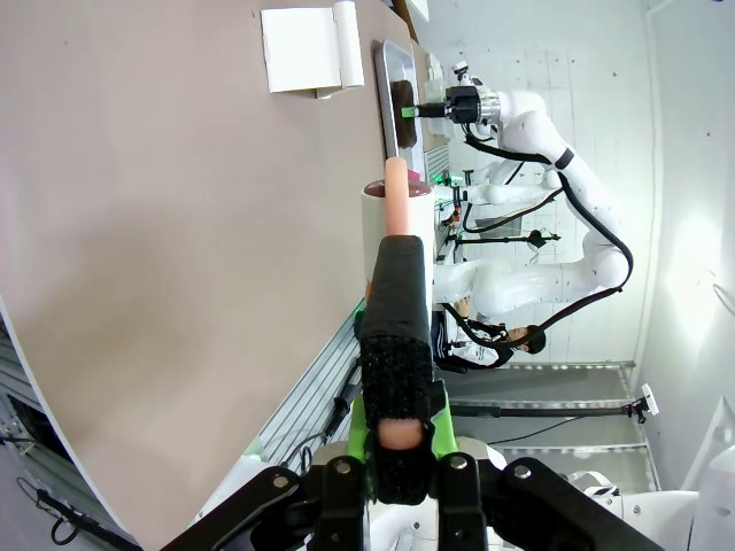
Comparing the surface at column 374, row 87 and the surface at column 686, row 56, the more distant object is the surface at column 686, row 56.
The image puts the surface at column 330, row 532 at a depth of eighty-one millimetres.
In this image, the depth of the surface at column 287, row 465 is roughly six hundred eighty-seven millimetres.
